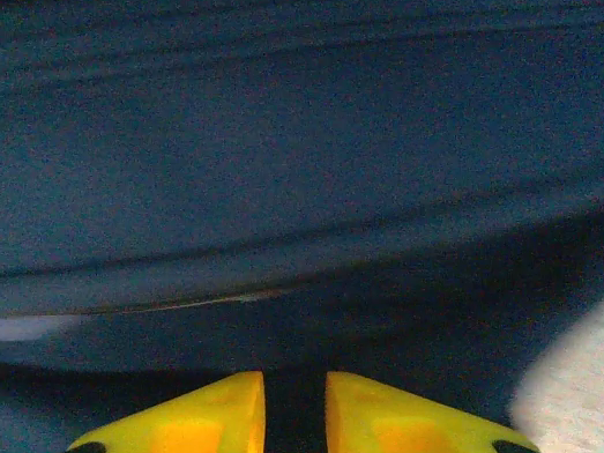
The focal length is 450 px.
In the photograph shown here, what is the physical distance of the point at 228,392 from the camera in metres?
0.08

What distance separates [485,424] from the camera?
68 mm

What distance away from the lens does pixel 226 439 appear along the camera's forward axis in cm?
6.4

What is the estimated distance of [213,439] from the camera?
69 millimetres

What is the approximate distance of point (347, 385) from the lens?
8.2 cm

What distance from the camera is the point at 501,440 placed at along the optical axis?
64 millimetres

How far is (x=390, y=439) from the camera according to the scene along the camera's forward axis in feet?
0.23

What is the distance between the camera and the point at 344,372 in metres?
0.09
